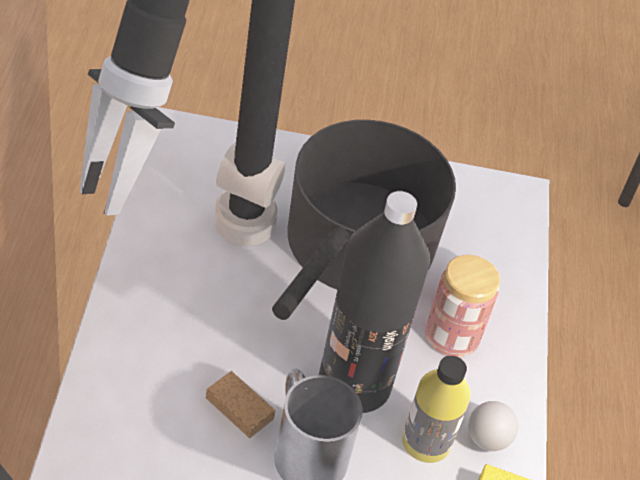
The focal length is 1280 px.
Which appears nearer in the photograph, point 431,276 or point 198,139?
point 431,276

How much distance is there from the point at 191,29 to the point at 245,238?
59.84 inches

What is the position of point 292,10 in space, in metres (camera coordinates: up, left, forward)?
(0.247, 0.030, 1.372)

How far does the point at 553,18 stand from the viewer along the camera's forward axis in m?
3.23

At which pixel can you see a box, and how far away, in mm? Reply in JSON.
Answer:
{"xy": [240, 404], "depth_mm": 1435}

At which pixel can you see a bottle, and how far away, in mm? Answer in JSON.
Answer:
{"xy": [376, 302], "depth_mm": 1320}

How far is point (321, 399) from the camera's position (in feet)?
4.60

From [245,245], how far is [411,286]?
35.8 centimetres

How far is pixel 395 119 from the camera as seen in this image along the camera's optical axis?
9.542 ft

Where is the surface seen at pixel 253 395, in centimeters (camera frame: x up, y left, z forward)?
(-17.6, 7.5, 144.5)

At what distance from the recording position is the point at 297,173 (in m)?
1.55

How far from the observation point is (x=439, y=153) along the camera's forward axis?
5.280 feet

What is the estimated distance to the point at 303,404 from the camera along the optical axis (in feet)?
4.60

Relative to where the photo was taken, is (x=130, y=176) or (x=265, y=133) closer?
(x=130, y=176)

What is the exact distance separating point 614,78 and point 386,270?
1.97 m

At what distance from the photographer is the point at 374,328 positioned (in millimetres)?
1352

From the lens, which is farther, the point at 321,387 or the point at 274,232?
the point at 274,232

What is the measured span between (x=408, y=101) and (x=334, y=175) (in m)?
1.30

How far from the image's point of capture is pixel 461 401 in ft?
4.48
